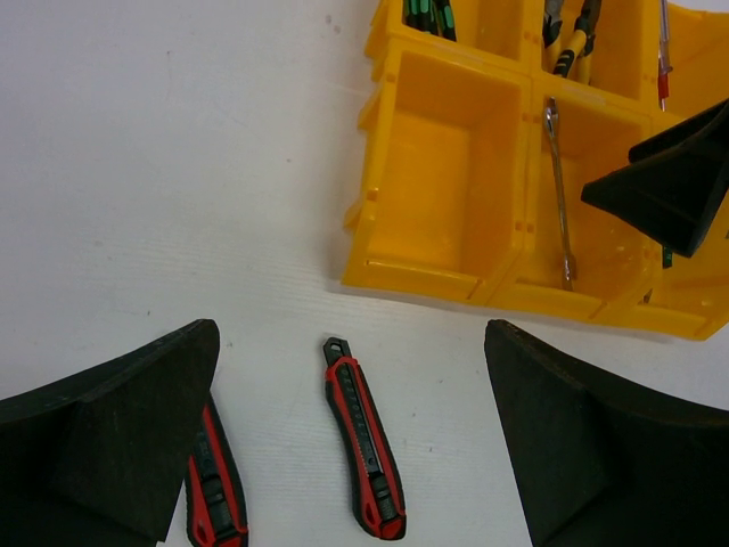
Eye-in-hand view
The silver wrench at pixel (559, 188) sits 340 mm from the gripper's fingertips.
